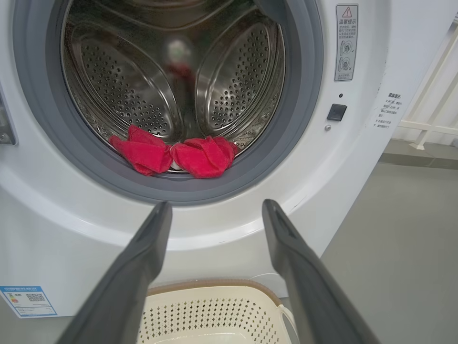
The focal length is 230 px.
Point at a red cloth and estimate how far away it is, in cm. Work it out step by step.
Position in the image: (203, 155)
Edge pixels: (175, 161), (236, 153)
Span in the image = sqrt((236 - 175)^2 + (161 - 153)^2) = 62 px
Actual span ≈ 10.1 cm
Distance = focal length * actual span / span in the image = 230 * 10.1 / 62 = 37.5 cm
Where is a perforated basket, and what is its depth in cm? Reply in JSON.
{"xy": [221, 312], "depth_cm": 49.8}
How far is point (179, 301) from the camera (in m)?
0.456
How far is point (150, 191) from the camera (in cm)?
33.5
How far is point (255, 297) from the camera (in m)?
0.476
